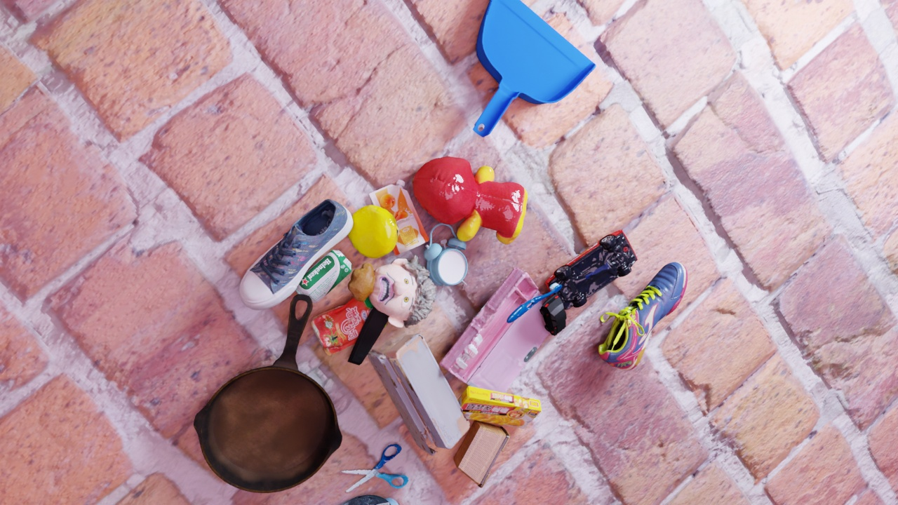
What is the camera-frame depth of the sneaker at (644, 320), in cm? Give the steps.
Edge pixels: (676, 262), (608, 364)
Real span across the view: about 23.9 cm
Span in pixels = sqrt((676 - 608)^2 + (364 - 262)^2) = 123 px
Focal length: about 640 px
Depth = focal length * real span / span in pixels = 640 * 23.9 / 123 = 124.4 cm
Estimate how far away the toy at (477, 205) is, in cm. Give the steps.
Edge pixels: (413, 184), (524, 218)
Real span across the view: about 20.8 cm
Span in pixels = sqrt((524 - 413)^2 + (218 - 184)^2) = 116 px
Depth = focal length * real span / span in pixels = 640 * 20.8 / 116 = 114.8 cm
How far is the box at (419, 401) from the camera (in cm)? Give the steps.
Edge pixels: (395, 345), (452, 448)
Real span across the view: about 21.3 cm
Span in pixels = sqrt((452 - 395)^2 + (448 - 345)^2) = 118 px
Depth = focal length * real span / span in pixels = 640 * 21.3 / 118 = 115.5 cm
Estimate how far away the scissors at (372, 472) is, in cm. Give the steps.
Edge pixels: (346, 492), (408, 477)
Real span across the view: about 11.9 cm
Span in pixels = sqrt((408 - 346)^2 + (492 - 477)^2) = 64 px
Depth = focal length * real span / span in pixels = 640 * 11.9 / 64 = 119.0 cm
